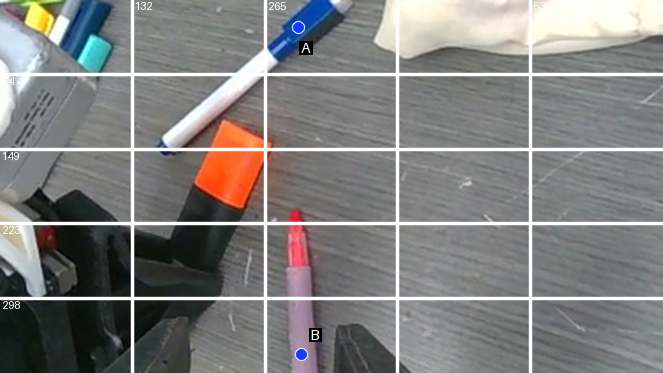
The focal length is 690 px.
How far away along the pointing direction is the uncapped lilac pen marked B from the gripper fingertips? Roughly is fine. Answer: 0.08 metres
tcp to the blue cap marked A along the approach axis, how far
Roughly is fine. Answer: 0.19 metres
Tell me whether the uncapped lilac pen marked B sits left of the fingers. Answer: no
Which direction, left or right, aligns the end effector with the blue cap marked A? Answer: right
